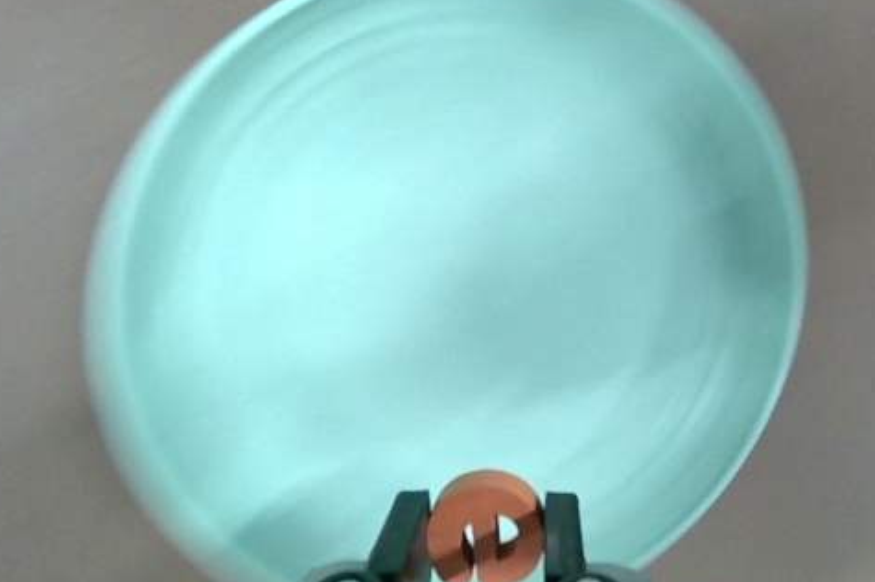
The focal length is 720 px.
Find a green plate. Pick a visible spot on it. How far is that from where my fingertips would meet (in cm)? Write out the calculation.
Where the fingertips would meet: at (489, 536), depth ≈ 16.4 cm
Green plate: at (461, 218), depth ≈ 21.0 cm
Forward = object depth - fingertip depth = 21.0 - 16.4 = 4.6 cm
Right of the fingertips ≈ -1.1 cm
Down from the fingertips ≈ -7.7 cm
Straight-line distance = √(forward² + right² + down²) = √(4.6² + (-1.1)² + (-7.7)²) = 9.0 cm
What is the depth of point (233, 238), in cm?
19.1
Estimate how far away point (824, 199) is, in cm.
25.0
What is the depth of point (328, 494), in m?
0.22
